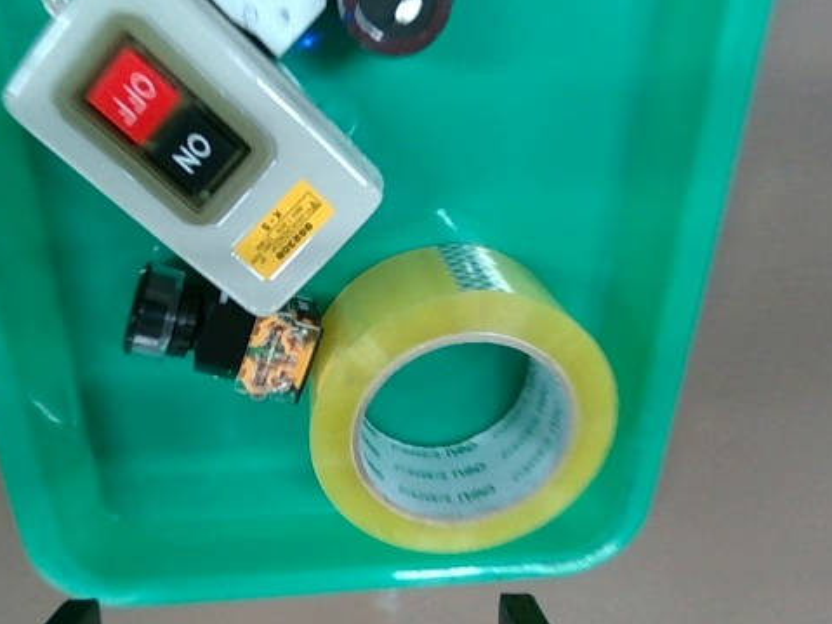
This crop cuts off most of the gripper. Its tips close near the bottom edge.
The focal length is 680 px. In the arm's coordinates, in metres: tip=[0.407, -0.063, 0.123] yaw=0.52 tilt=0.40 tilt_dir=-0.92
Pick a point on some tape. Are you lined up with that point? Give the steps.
Tape: at (473, 494)
Where the gripper would land: (301, 398)
Gap right in the image ≈ 0.066 m
Gap up in the image ≈ -0.045 m
Image right, in the arm's axes = (cos(yaw), sin(yaw)) = (cos(0.52), sin(0.52)) = (0.868, 0.497)
Image up, in the arm's axes = (-sin(yaw), cos(yaw)) = (-0.497, 0.868)
Move = gap right × image right + gap up × image up = 0.066 × (0.868, 0.497) + (-0.045) × (-0.497, 0.868) = (0.080, -0.006) m
New position = tip + move = (0.407, -0.063) + (0.080, -0.006) = (0.487, -0.069) m
Length of the move = √(0.080² + (-0.006)²) = 0.080 m
Lined up (within 0.02 m)? 0.080 ≥ 0.02, so no
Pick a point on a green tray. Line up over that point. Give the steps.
Green tray: at (561, 134)
Where the gripper would land: (301, 398)
Gap right in the image ≈ 0.097 m
Gap up in the image ≈ 0.087 m
Image right, in the arm's axes = (cos(yaw), sin(yaw)) = (cos(0.52), sin(0.52)) = (0.868, 0.497)
Image up, in the arm's axes = (-sin(yaw), cos(yaw)) = (-0.497, 0.868)
Move = gap right × image right + gap up × image up = 0.097 × (0.868, 0.497) + 0.087 × (-0.497, 0.868) = (0.041, 0.124) m
New position = tip + move = (0.407, -0.063) + (0.041, 0.124) = (0.448, 0.061) m
Length of the move = √(0.041² + 0.124²) = 0.131 m
Lined up before moving (within 0.02 m)? 0.131 ≥ 0.02, so no
